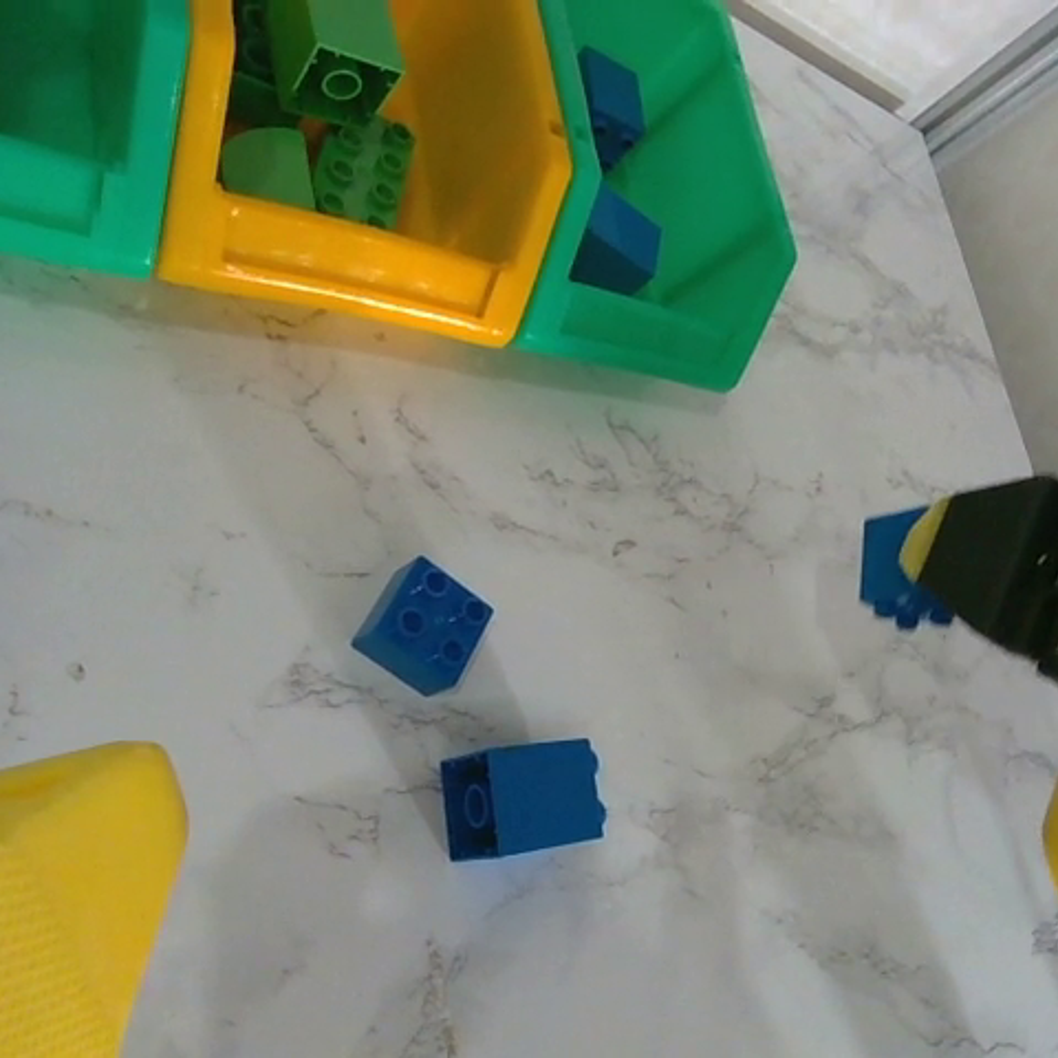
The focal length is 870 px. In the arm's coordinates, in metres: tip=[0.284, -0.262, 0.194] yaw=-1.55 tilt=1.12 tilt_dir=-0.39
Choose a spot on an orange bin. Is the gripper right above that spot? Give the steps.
Orange bin: pixel (347, 285)
Spot straight below the gripper: (179, 873)
Error right in the image ≈ 0.004 m
Error up in the image ≈ 0.174 m
Image right, in the arm's axes = (cos(yaw), sin(yaw)) = (cos(-1.55), sin(-1.55)) = (0.021, -1.000)
Image up, in the arm's axes = (-sin(yaw), cos(yaw)) = (1.000, 0.021)
Move = error right * image right + error up * image up = 0.004 * (0.021, -1.000) + 0.174 * (1.000, 0.021) = (0.174, 0.000) m
New position = tip + move = (0.284, -0.262) + (0.174, 0.000) = (0.458, -0.262) m
Distance to move = sqrt(0.174^2 + 0.000^2) = 0.174 m
Lined up (within 0.02 m)? 0.174 >= 0.02, so no
